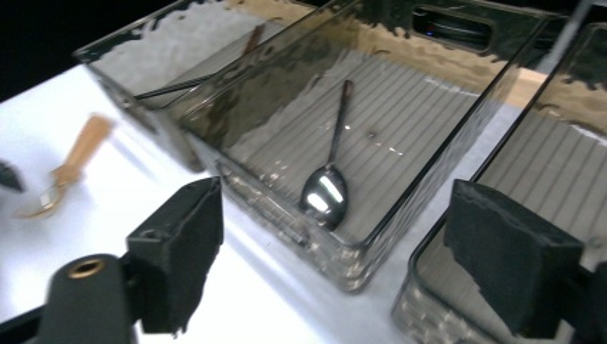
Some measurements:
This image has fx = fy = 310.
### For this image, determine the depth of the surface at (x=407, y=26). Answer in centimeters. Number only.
33.1

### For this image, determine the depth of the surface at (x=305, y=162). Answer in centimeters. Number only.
27.7

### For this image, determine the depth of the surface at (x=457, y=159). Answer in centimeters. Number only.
23.5

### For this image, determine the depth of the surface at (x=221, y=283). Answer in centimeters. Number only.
21.8

